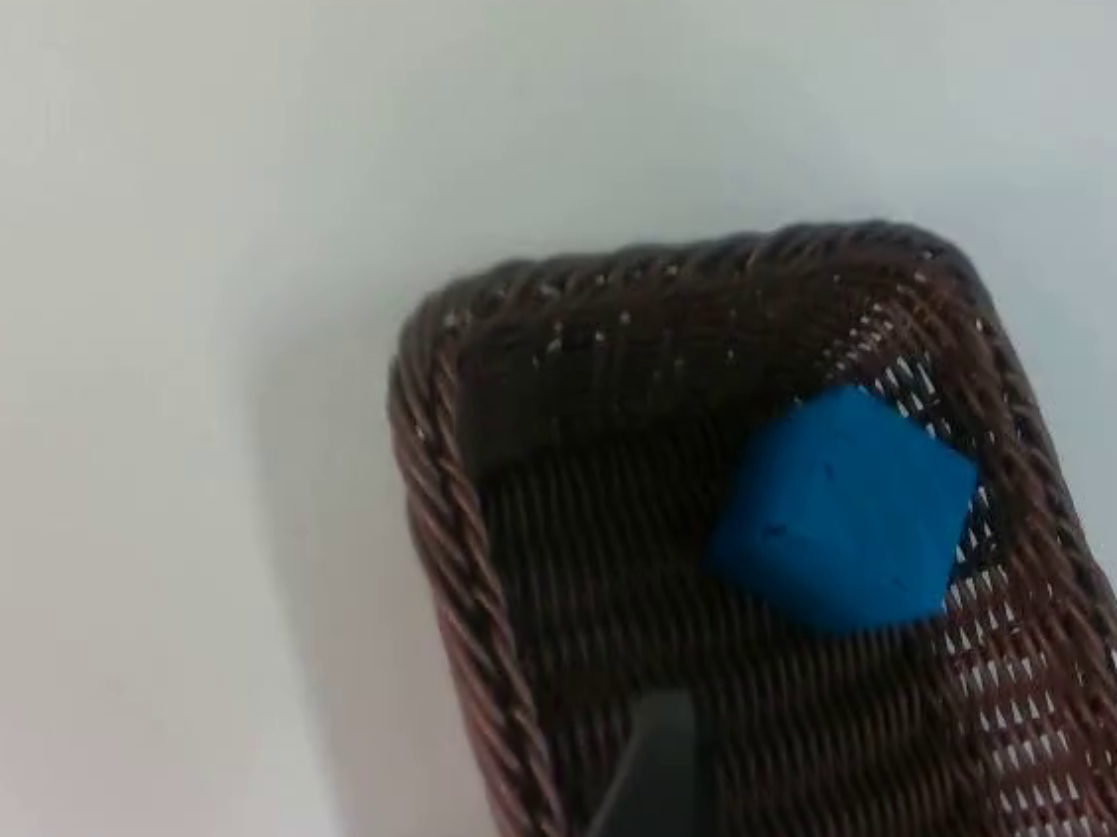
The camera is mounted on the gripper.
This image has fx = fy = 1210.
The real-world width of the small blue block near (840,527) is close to 2.6 inches.
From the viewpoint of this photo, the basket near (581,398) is 13.9 inches away.
